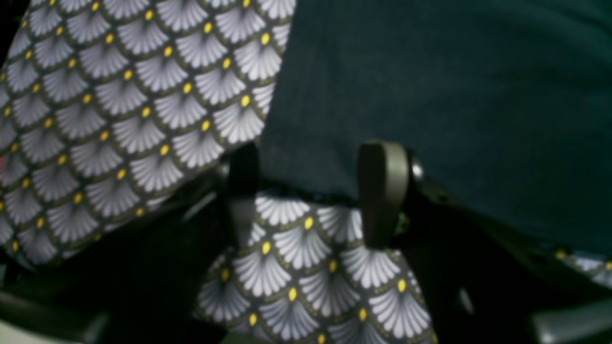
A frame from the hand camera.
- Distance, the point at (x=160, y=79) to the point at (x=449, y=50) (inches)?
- That's roughly 6.9 in.
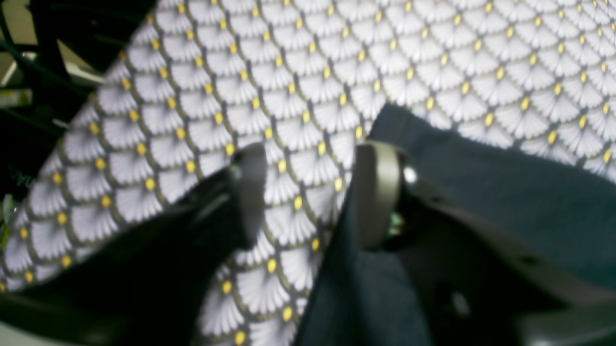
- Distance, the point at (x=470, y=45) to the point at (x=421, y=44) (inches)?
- That's roughly 1.5 in.
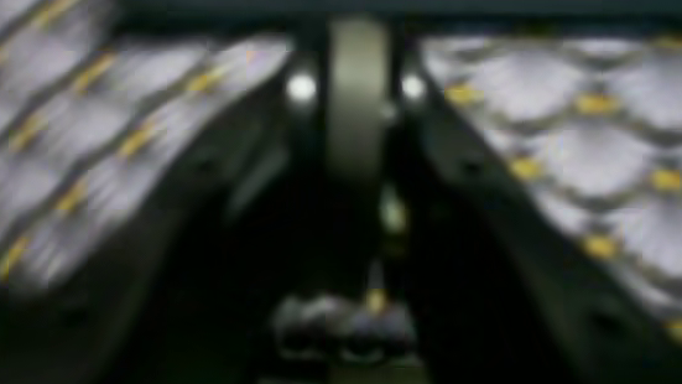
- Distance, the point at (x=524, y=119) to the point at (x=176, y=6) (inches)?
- That's roughly 4.4 in.
